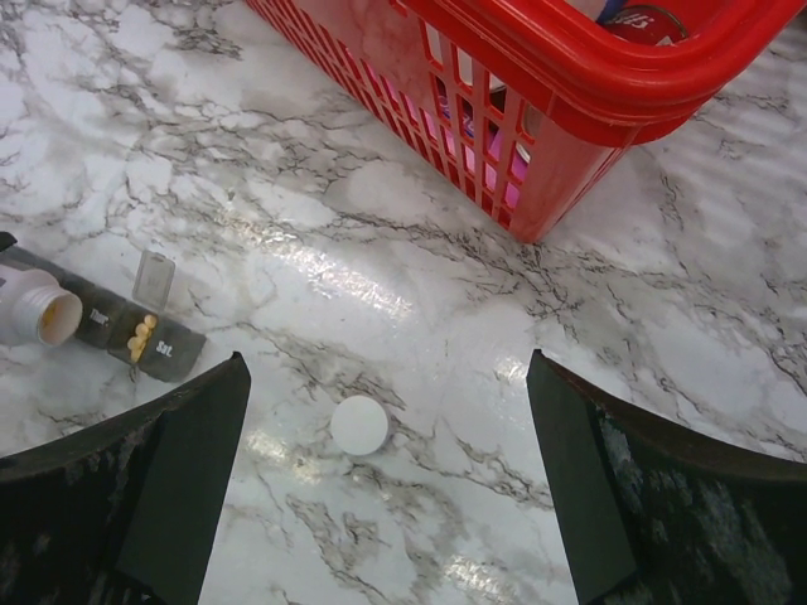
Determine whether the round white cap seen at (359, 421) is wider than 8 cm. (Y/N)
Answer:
N
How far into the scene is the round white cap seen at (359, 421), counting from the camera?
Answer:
32.4 cm
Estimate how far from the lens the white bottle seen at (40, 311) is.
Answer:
28.8 cm
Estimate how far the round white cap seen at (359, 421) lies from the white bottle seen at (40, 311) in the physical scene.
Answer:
20.2 cm
